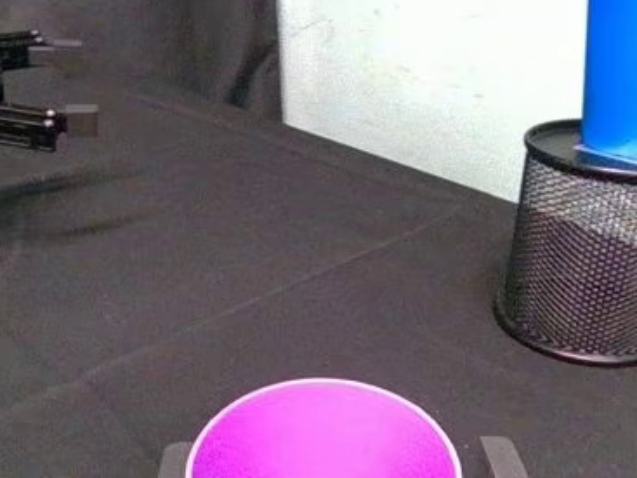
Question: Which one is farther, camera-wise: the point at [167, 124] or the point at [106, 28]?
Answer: Between the point at [167, 124] and the point at [106, 28], the object deeper in the scene is the point at [106, 28].

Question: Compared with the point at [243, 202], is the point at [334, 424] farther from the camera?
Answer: Nope.

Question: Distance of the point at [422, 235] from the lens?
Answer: The camera sees the point at [422, 235] at a depth of 463 mm.

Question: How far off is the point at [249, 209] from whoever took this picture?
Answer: From where the picture was taken, the point at [249, 209] is about 502 mm away.

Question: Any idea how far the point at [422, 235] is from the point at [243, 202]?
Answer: A string stretched from the point at [422, 235] to the point at [243, 202] would measure 139 mm.

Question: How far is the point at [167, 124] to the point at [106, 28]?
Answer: The Euclidean distance from the point at [167, 124] to the point at [106, 28] measures 277 mm.

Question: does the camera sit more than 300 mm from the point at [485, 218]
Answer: Yep.

